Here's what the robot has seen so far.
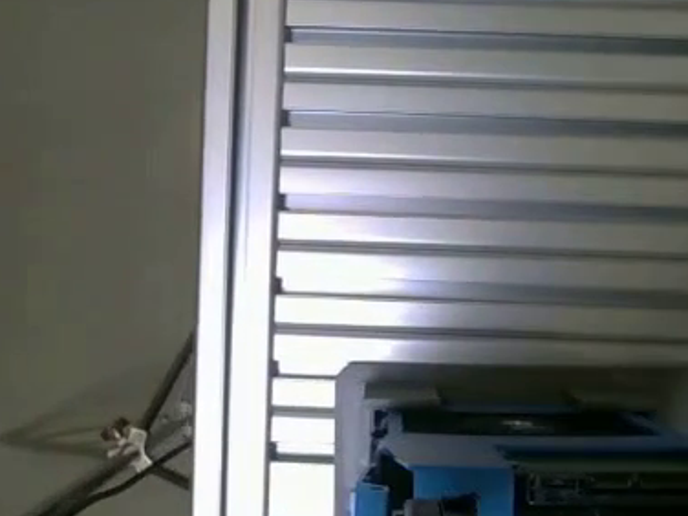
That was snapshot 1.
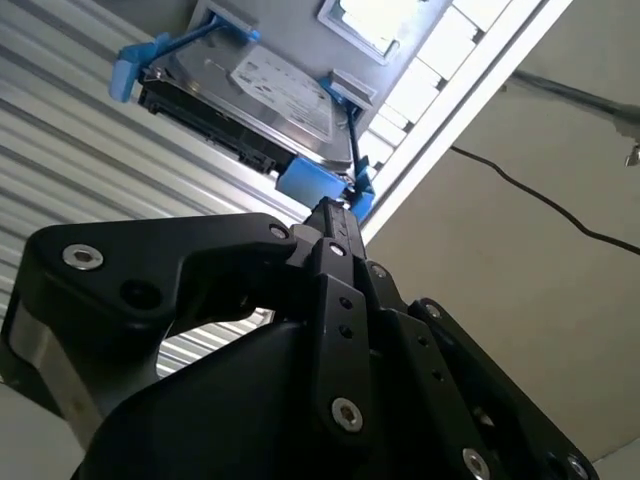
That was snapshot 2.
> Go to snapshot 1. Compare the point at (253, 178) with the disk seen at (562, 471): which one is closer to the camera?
disk seen at (562, 471)
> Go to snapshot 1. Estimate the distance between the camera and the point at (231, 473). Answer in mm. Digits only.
344
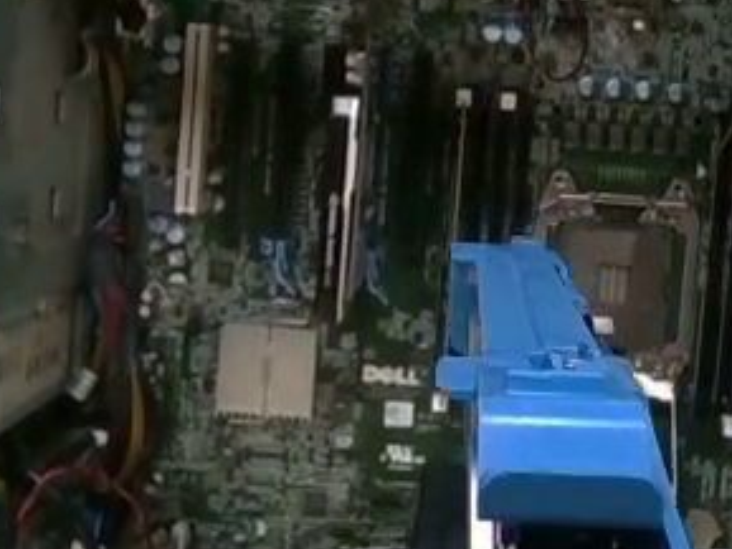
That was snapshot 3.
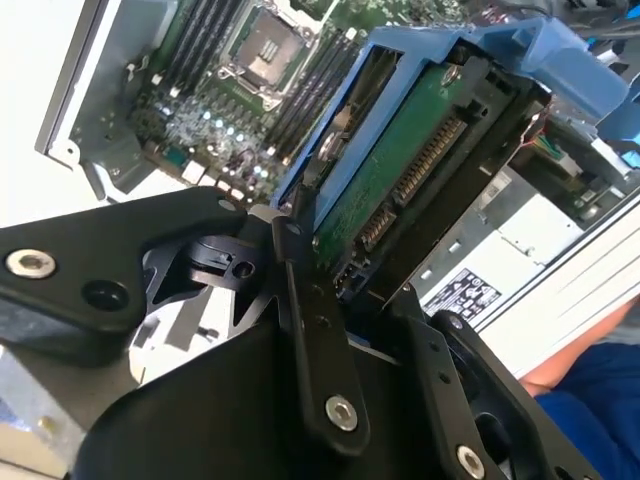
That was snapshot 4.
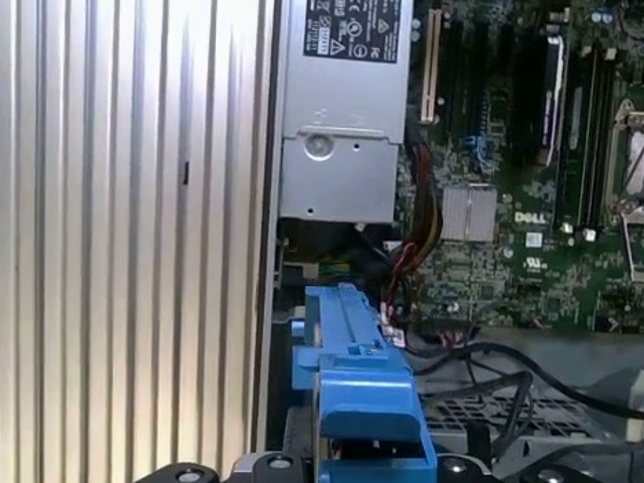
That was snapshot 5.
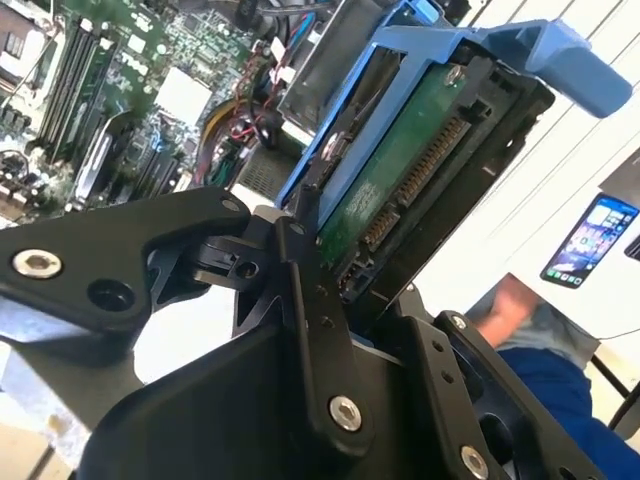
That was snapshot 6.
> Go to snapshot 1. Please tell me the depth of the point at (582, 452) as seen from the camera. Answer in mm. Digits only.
205
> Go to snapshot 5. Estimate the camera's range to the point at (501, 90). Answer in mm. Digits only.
452
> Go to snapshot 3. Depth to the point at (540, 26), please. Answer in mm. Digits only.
449
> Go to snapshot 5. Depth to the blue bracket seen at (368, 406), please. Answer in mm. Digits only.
106
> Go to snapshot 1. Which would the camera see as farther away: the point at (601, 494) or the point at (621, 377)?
point at (621, 377)
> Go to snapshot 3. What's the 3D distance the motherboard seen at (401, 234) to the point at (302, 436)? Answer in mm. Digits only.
106
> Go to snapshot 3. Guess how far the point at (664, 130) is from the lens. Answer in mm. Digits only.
451
